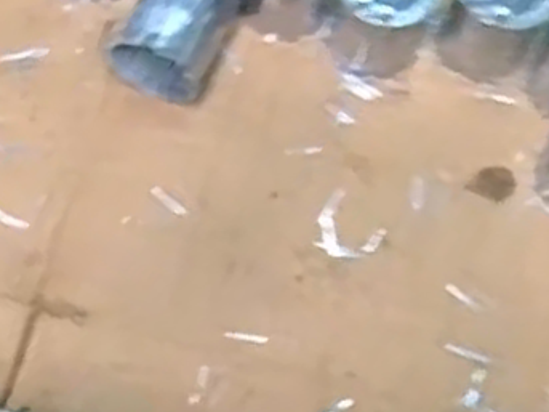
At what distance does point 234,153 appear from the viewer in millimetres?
1086

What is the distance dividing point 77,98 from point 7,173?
99 mm

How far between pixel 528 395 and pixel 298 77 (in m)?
0.354

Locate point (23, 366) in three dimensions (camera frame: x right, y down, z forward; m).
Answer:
(-0.220, 0.141, 1.002)

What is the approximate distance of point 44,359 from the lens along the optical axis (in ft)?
3.305

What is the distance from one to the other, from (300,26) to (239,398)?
1.160 feet

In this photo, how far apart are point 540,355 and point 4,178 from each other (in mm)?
505

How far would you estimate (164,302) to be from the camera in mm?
1034

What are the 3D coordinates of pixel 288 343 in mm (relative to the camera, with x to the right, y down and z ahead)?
(12, 121, 1032)

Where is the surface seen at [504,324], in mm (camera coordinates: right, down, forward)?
(200, 103, 1046)

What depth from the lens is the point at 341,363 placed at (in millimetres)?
1029

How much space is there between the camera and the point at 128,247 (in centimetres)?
104.9

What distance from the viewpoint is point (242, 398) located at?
1.013 meters

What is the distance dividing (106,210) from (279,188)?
162 millimetres

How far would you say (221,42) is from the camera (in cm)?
109.7

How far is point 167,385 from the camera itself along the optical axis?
100.9cm

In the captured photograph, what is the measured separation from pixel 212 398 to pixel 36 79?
34.9 centimetres

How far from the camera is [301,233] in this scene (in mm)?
1066
